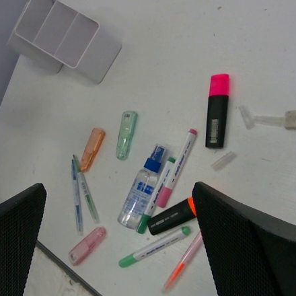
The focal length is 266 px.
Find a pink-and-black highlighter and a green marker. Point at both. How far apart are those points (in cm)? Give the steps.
Pink-and-black highlighter: at (217, 111), depth ≈ 35.7 cm
Green marker: at (155, 246), depth ≈ 36.9 cm
Difference across the image ≈ 20.4 cm
Depth difference = 36.9 - 35.7 = 1.2 cm
Total distance = sqrt(difference across the image^2 + depth difference^2) = sqrt(20.4^2 + 1.2^2) = 20.4 cm
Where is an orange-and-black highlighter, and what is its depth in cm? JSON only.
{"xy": [170, 217], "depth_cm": 36.1}
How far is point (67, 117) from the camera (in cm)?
56.4
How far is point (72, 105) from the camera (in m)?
0.57
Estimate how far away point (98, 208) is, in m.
0.46
